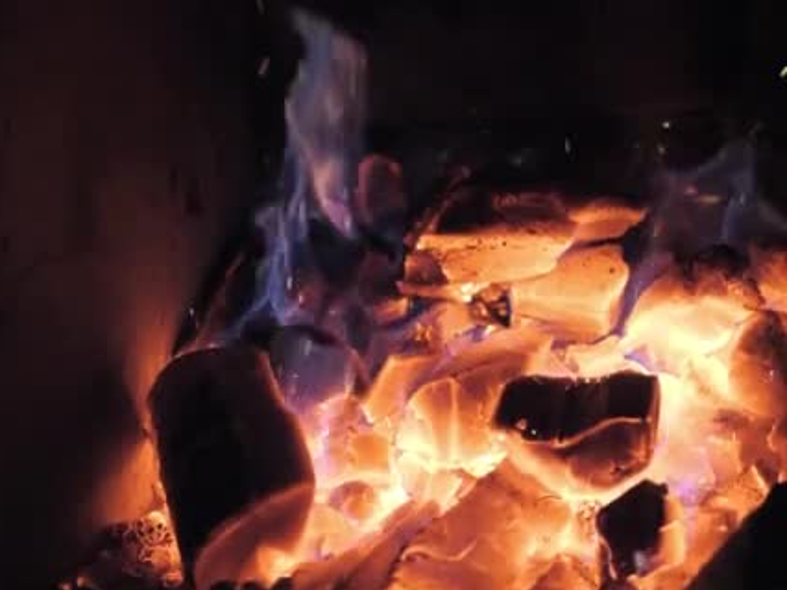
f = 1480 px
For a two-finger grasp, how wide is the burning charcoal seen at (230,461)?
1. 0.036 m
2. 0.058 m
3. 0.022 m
2
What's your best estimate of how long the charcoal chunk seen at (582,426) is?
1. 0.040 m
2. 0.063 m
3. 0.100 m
2
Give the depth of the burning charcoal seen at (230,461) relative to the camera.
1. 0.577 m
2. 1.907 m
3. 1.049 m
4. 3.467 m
1
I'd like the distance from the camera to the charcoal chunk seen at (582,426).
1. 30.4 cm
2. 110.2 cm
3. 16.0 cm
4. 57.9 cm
4
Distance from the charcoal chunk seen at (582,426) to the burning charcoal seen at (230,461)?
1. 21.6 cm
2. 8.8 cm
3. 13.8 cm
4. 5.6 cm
3
